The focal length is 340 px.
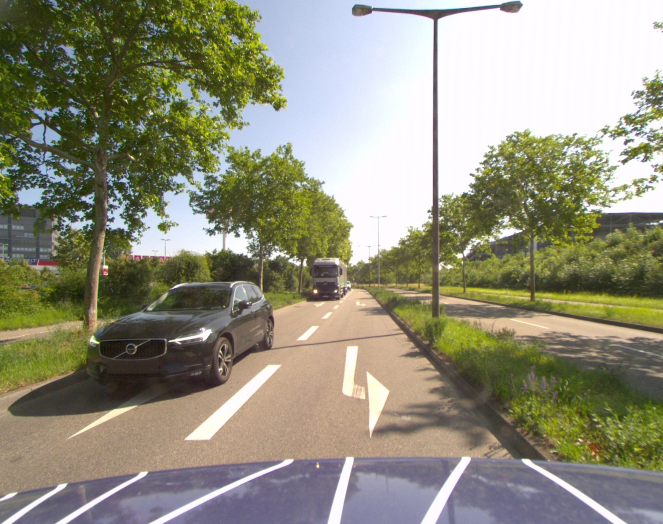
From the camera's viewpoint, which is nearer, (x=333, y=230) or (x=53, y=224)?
(x=53, y=224)

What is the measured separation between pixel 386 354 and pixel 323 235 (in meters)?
31.2

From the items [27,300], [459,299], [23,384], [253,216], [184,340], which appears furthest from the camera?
[459,299]

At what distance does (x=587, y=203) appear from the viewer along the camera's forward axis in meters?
20.8

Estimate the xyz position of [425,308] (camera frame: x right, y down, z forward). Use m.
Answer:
(3.77, 1.86, 13.37)

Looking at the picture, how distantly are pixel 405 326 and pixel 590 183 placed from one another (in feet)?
55.4

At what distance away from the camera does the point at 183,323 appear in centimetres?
560

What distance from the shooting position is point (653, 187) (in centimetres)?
1196

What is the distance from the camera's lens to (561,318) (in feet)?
50.1

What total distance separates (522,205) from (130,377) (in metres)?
26.3

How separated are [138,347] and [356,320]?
36.6 ft

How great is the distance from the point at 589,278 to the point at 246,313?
1485 inches

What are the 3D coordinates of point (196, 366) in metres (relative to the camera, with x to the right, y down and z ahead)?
(-1.87, 1.46, 4.83)

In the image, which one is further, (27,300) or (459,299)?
(459,299)

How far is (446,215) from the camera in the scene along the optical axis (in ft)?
123

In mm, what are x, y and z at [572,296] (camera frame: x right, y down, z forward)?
(20900, 3029, 28438)

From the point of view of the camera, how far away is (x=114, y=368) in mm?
4627

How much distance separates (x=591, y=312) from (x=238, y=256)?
108 feet

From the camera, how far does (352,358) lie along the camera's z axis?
24.6ft

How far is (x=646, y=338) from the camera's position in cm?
965

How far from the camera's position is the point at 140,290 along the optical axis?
76.7ft

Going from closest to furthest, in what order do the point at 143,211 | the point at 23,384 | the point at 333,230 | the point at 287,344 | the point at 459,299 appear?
the point at 23,384
the point at 287,344
the point at 143,211
the point at 459,299
the point at 333,230
